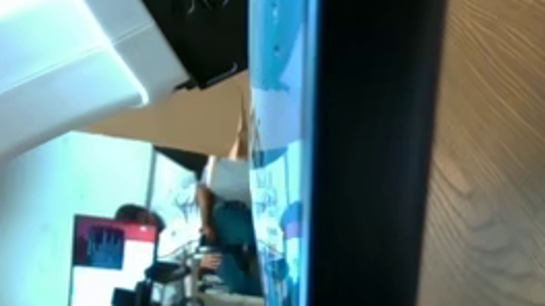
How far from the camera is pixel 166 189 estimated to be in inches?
137.96

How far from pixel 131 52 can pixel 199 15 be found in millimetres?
26

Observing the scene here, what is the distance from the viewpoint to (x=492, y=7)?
1.531 ft

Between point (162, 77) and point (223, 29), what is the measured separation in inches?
1.07

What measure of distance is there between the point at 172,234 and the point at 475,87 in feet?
9.799

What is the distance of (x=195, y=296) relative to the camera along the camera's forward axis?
9.960 ft

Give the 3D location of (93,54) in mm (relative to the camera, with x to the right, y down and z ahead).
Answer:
(-58, -31, 229)

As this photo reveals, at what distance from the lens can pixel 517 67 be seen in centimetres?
41.9

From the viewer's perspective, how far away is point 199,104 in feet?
2.807

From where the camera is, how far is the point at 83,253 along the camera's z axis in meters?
3.366

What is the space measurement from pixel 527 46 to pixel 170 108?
1.724 ft

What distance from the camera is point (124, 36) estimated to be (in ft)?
0.731

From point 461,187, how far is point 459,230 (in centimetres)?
3.1

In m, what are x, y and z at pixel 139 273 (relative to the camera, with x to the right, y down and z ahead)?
(-0.661, 0.609, 3.378)

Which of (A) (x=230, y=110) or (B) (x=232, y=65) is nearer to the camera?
(B) (x=232, y=65)

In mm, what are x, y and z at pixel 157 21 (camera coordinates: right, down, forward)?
(-35, -41, 220)

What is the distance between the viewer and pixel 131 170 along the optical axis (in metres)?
3.960

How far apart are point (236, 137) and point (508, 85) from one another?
0.499 metres

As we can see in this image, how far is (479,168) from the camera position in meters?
0.444
